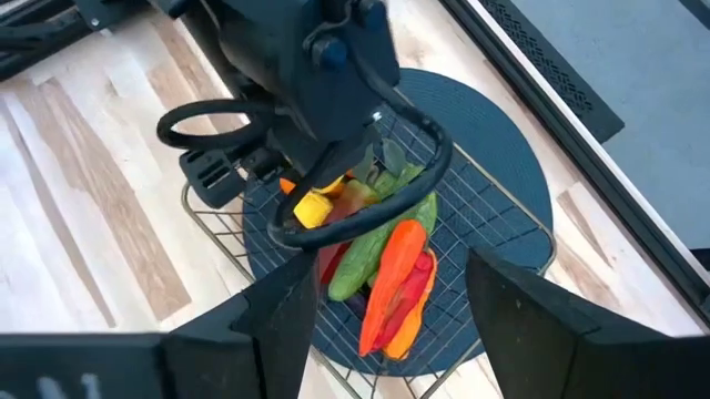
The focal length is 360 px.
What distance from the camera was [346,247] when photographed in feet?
1.258

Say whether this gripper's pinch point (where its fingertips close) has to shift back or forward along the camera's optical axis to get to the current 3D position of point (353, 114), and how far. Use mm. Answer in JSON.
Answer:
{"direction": "forward", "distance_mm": 75}

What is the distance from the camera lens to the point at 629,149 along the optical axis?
1.325 meters

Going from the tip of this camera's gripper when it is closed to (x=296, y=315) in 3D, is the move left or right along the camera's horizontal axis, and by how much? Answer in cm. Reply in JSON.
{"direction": "left", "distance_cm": 2.5}

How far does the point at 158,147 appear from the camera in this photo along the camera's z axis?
0.473 meters

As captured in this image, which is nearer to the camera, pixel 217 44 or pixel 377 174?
pixel 217 44

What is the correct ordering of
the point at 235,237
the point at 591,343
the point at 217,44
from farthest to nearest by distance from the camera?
the point at 235,237 > the point at 217,44 > the point at 591,343

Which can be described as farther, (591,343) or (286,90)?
(286,90)

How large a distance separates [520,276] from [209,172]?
239 mm

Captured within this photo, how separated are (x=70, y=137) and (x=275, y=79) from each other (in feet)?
1.564

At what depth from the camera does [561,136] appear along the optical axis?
1.489 feet

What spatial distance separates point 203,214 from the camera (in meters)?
0.454

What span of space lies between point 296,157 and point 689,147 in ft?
5.478

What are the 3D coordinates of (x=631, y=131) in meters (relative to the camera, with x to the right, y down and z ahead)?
(1.021, -0.264, 1.339)

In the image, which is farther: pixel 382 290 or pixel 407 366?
pixel 407 366

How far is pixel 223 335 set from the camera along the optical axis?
5.7 cm

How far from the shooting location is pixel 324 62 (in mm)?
153

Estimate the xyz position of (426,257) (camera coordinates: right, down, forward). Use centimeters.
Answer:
(6.9, 5.8, 37.4)

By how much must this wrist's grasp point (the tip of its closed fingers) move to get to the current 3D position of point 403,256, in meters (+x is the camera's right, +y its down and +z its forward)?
(0.032, 0.035, 0.243)

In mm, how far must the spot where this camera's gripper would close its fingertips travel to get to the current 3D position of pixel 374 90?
102

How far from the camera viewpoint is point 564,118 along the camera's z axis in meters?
0.451

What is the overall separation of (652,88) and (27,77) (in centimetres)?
183.7

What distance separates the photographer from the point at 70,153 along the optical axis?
0.472m

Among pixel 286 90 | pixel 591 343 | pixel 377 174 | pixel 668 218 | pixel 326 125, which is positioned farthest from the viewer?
pixel 668 218

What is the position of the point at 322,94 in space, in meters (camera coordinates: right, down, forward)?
(-0.017, -0.049, 0.165)

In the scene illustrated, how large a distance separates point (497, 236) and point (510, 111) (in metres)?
0.168

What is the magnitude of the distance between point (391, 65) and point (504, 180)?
0.318 m
